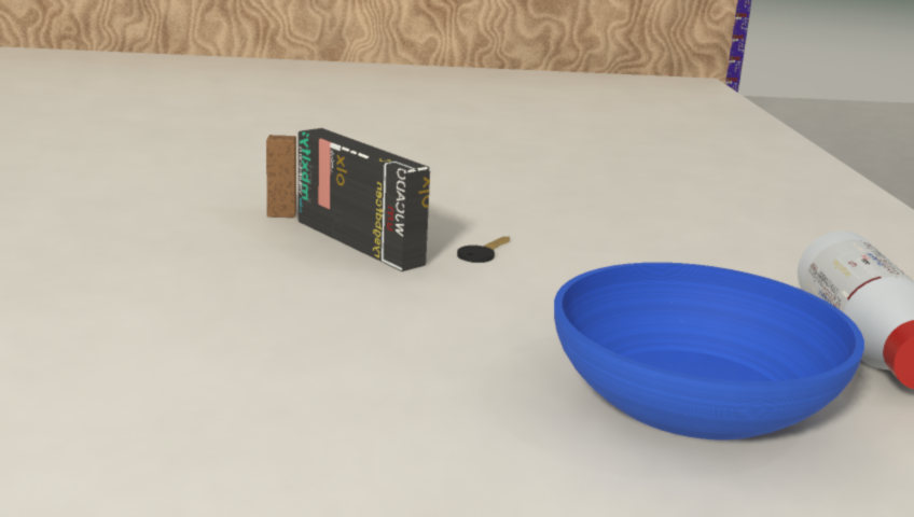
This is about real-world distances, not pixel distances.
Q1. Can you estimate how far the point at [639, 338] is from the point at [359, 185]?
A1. 198 mm

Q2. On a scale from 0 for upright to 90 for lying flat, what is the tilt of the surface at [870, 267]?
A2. 74°

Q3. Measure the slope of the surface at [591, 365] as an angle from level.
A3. 73°

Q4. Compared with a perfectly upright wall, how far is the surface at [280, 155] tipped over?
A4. 0°

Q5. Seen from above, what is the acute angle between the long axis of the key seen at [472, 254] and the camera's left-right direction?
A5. 65°

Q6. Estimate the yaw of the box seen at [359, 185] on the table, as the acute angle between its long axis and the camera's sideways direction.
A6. 48°

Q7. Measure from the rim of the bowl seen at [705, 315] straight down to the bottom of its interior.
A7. 37 mm

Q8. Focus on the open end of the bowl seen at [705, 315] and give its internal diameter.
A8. 128 mm

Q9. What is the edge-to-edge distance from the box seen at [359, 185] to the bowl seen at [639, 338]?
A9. 128 mm

